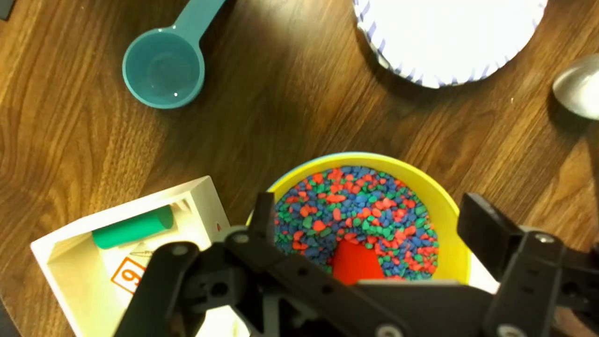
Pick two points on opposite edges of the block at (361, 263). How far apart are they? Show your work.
Actual span ≈ 3.6 cm
Endpoints: (332, 263), (378, 263)
Span in the image = 378 − 332 = 46 px
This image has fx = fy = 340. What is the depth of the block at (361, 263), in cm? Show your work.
Depth = focal length × actual span / span in the image = 340 × 3.6 / 46 = 26.6 cm
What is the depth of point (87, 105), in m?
0.308
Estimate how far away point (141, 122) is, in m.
0.311
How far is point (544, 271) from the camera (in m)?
0.092
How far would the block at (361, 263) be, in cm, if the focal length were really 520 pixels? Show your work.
Depth = focal length × actual span / span in the image = 520 × 3.6 / 46 = 40.7 cm
